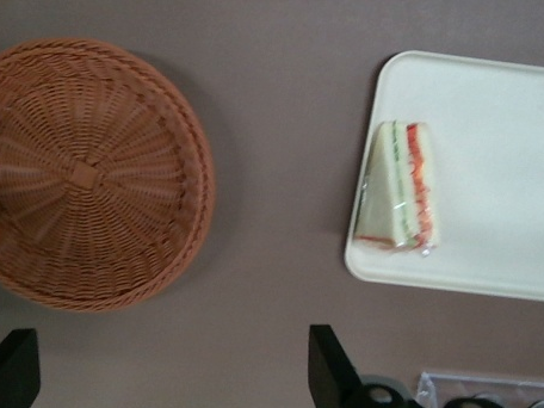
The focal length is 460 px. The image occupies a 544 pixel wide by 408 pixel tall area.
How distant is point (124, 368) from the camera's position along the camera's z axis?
1.960 ft

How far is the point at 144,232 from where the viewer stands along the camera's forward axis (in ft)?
1.75

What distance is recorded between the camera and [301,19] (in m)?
0.48

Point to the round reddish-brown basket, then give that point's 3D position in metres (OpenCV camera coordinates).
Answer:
[75,172], at (-0.221, -0.035, 0.503)

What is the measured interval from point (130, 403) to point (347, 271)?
336 mm

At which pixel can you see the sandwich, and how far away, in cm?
[400, 186], 51.1 cm

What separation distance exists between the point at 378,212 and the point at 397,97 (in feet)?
0.42

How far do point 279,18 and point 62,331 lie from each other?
0.46 m

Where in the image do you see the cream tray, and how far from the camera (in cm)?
(531, 172), 54.9 cm

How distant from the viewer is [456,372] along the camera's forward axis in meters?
0.62

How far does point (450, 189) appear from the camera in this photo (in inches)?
21.64

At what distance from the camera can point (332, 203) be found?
0.55 meters

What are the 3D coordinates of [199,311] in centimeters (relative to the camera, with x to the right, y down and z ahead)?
(-9.1, 13.4, 57.9)

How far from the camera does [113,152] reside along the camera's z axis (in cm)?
49.9

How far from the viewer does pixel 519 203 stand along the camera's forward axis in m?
0.56

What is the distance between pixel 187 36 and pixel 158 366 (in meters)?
0.41

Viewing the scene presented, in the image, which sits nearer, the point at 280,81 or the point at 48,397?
the point at 280,81

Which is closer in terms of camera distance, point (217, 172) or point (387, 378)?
point (217, 172)

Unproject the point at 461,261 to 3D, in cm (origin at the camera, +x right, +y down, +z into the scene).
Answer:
(22.5, 6.8, 57.7)
